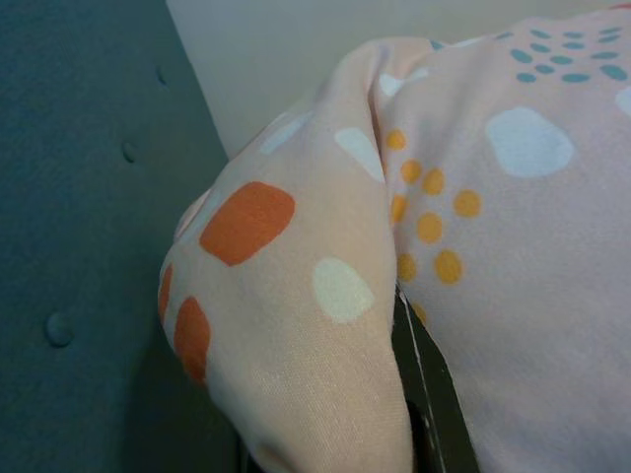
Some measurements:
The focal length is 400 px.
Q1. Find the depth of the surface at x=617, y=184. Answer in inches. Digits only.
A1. 3.4

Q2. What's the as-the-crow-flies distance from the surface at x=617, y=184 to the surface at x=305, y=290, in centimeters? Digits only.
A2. 7.1

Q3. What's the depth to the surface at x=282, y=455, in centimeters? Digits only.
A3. 5.9

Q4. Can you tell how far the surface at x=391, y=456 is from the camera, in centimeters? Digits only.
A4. 6.2

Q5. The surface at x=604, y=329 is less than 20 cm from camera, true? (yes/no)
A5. Yes.

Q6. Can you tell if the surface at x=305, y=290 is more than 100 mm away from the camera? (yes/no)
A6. No.

